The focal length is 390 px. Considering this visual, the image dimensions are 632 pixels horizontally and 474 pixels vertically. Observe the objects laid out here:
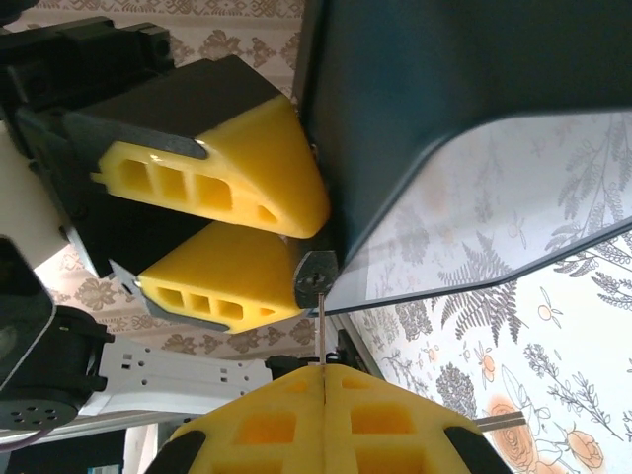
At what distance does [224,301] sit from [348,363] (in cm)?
45.5

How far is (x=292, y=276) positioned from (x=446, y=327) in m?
0.21

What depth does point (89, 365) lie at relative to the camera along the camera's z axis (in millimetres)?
362

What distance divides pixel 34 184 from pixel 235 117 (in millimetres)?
88

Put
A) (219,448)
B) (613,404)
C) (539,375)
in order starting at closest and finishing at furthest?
(219,448) < (613,404) < (539,375)

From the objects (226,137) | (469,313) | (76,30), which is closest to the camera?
(226,137)

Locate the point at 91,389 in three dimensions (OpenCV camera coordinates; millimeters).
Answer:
(-208, 140, 348)

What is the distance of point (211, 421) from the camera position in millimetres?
67

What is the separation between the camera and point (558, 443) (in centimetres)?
20.1

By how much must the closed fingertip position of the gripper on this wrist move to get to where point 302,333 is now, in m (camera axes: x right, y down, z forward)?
(-0.037, 0.178, 0.759)

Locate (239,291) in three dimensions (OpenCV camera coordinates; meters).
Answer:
(-0.028, 0.019, 0.135)

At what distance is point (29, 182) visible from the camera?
0.14m

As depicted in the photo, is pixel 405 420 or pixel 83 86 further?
pixel 83 86

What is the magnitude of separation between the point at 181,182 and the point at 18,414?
0.34 metres

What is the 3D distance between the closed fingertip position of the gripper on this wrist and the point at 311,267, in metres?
0.04

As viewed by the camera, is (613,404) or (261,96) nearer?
(261,96)

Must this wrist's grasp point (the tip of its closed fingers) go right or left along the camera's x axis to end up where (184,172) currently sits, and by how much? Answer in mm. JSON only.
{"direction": "left", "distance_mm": 37}

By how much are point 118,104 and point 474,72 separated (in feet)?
0.29

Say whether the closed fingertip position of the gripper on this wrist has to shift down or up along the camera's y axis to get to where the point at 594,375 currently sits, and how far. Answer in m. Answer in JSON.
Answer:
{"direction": "down", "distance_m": 0.029}

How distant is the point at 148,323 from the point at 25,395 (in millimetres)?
481

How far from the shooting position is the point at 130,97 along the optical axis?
10.5 centimetres

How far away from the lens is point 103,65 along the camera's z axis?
0.398ft

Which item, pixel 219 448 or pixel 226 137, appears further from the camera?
pixel 226 137

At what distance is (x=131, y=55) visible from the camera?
0.423 feet

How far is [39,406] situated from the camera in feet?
1.04

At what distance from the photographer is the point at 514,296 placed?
0.734 ft

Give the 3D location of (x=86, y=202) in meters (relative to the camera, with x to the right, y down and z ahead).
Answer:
(-0.080, -0.012, 0.132)
